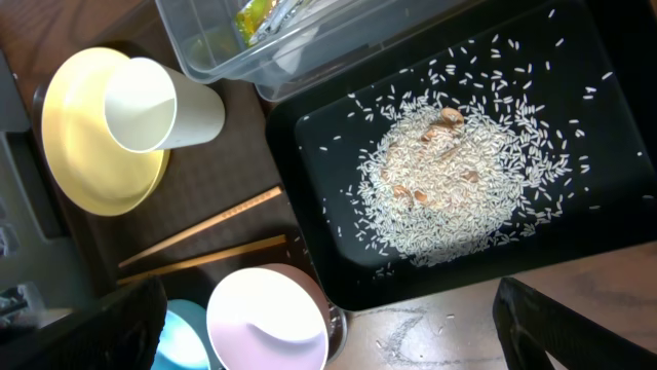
1. With respect to the yellow plate @ (108, 178), where is the black tray @ (589, 231) in depth from the camera: closer or farther?
Closer.
2. As seen in the picture, which way should the gripper move horizontally to close the gap between itself and the yellow plate @ (108, 178)?
Left.
3. Would the black tray @ (589, 231) need to be nudged right or left to be horizontally centred in the image?
Left.
